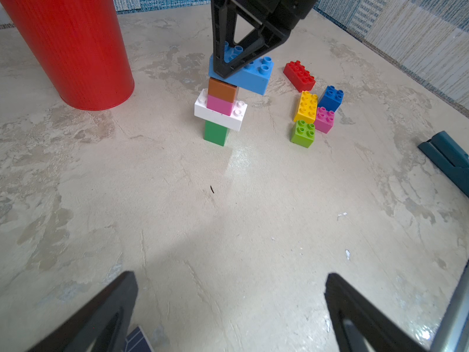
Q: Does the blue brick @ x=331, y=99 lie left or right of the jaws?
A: To center on the blue brick @ x=331, y=99, the arm must translate right.
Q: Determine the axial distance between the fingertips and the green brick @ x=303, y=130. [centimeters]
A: In the pointing direction, the distance still to close between the jaws and the green brick @ x=303, y=130 is 24.6 cm.
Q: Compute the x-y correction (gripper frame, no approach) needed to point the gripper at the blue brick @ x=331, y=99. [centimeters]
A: The alignment correction needed for the blue brick @ x=331, y=99 in the gripper's frame is 17.3 cm to the right and 3.6 cm up.
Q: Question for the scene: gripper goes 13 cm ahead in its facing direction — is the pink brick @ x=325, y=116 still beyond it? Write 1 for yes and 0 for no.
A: 1
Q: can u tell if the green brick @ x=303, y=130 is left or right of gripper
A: Horizontally, the green brick @ x=303, y=130 is offset from the gripper to the right.
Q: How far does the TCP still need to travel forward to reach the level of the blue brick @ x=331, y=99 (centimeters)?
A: The fingertips would come level with the blue brick @ x=331, y=99 after a forward move of 30.5 cm.
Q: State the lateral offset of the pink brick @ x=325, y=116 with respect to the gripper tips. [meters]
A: Measured sideways from the fingers, the position of the pink brick @ x=325, y=116 is 0.160 m to the right.
